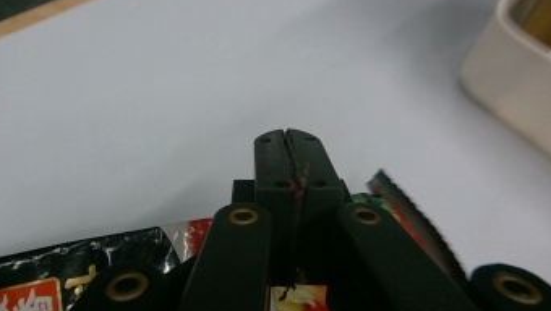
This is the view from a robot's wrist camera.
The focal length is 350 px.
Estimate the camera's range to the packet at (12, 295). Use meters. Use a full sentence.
From the viewpoint of this photo, the packet at (12, 295) is 0.114m away.

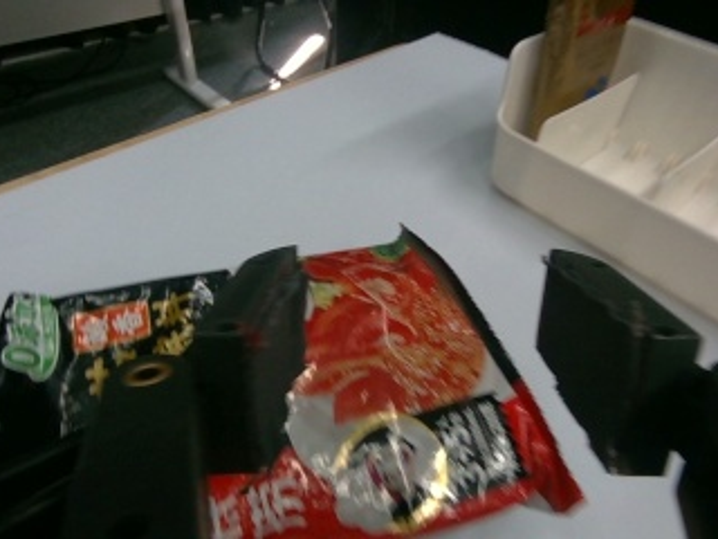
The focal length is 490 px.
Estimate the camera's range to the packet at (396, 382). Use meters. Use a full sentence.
From the viewpoint of this photo, the packet at (396, 382) is 0.182m away.

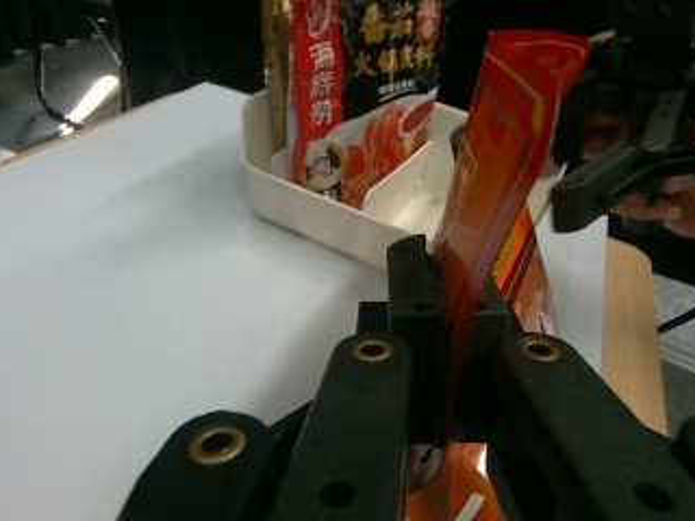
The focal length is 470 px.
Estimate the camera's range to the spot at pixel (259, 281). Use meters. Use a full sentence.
From the viewpoint of this photo, the spot at pixel (259, 281) is 0.345m away.

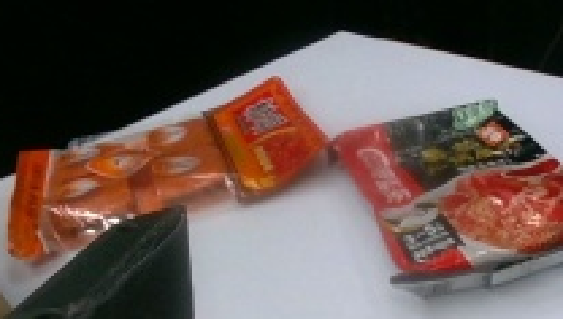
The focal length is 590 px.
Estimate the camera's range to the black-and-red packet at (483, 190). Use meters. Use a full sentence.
From the viewpoint of this photo, the black-and-red packet at (483, 190) is 0.358m away.

